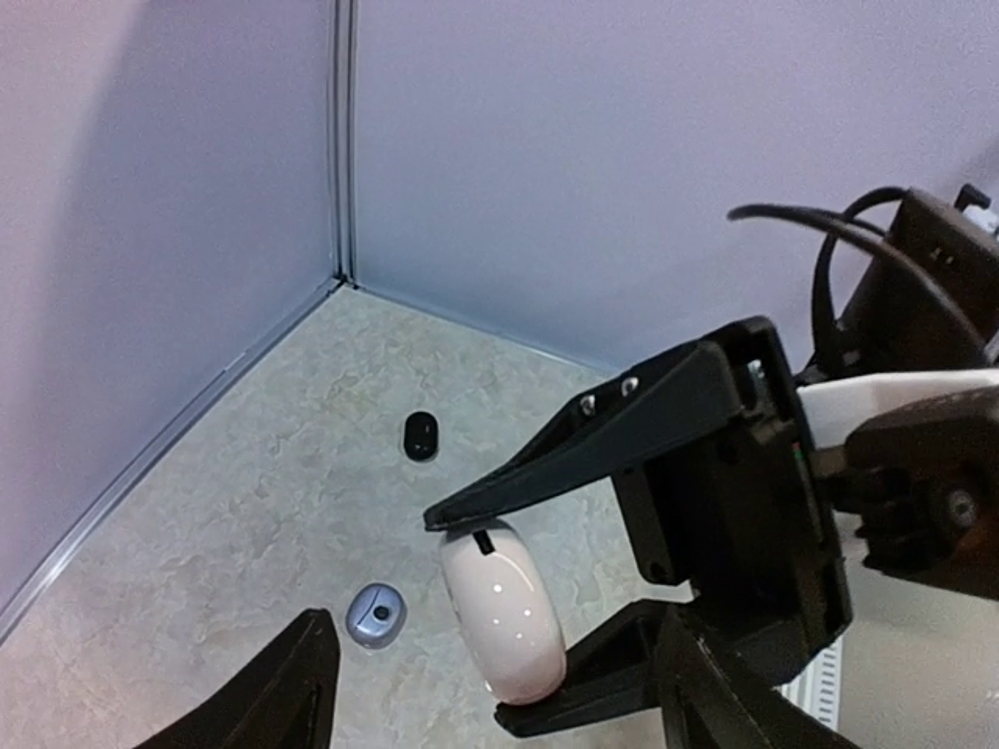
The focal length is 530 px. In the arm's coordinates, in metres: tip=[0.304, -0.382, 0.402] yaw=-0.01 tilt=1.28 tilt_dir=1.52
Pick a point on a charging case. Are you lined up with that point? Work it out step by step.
Charging case: pixel (503, 614)
Spot straight below the gripper: (485, 666)
Gap right in the image ~ 0.003 m
Gap up in the image ~ 0.011 m
Image right, in the arm's axes = (cos(yaw), sin(yaw)) = (cos(-0.01), sin(-0.01)) = (1.000, -0.010)
Image up, in the arm's axes = (-sin(yaw), cos(yaw)) = (0.010, 1.000)
Move = gap right * image right + gap up * image up = 0.003 * (1.000, -0.010) + 0.011 * (0.010, 1.000) = (0.003, 0.011) m
Goal = tip + move = (0.304, -0.382) + (0.003, 0.011) = (0.307, -0.371) m
Length of the move = sqrt(0.003**2 + 0.011**2) = 0.011 m
Lined up (within 0.02 m)? 0.011 < 0.02, so yes
